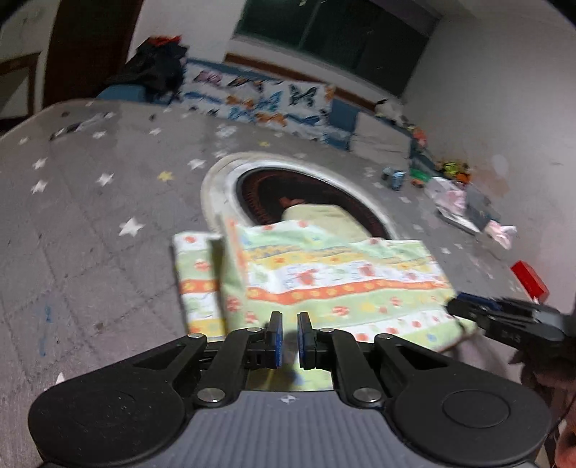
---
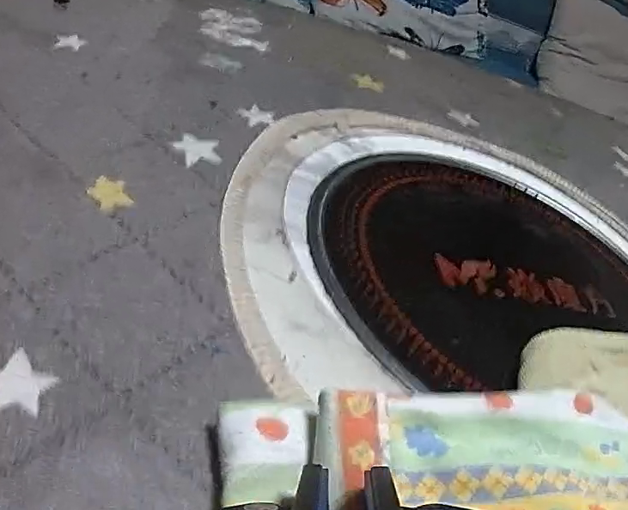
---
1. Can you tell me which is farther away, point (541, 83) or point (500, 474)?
point (541, 83)
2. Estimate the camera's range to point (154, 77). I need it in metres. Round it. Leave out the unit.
0.4
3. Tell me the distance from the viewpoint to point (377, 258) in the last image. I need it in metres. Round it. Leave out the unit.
0.3
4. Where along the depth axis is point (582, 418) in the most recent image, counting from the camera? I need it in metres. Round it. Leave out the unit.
0.2
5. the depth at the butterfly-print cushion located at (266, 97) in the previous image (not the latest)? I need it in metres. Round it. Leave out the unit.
1.7
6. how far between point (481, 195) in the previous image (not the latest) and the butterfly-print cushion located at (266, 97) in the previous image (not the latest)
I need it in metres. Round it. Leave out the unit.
1.7
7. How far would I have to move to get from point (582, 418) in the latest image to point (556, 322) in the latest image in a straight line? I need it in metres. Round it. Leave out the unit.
0.1
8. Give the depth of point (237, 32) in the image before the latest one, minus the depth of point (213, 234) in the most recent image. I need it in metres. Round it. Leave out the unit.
1.7
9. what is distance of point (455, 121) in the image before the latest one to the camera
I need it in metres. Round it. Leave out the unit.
2.0
